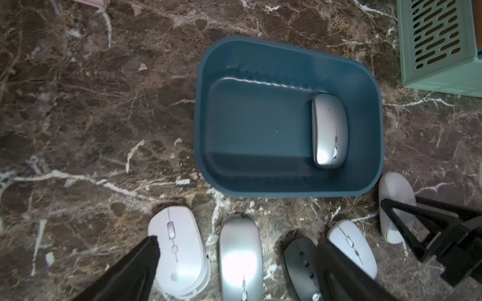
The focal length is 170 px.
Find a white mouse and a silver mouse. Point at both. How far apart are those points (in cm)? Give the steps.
White mouse: pixel (345, 236), depth ≈ 25.3 cm
Silver mouse: pixel (328, 115), depth ≈ 25.2 cm
Offset across the image ≈ 17.2 cm
Depth offset = 25.3 − 25.2 = 0.1 cm
Distance = √(offset across the image² + depth offset²) = √(17.2² + 0.1²) = 17.2 cm
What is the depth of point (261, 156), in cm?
24.6
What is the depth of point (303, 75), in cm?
24.4
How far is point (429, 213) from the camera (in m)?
0.225
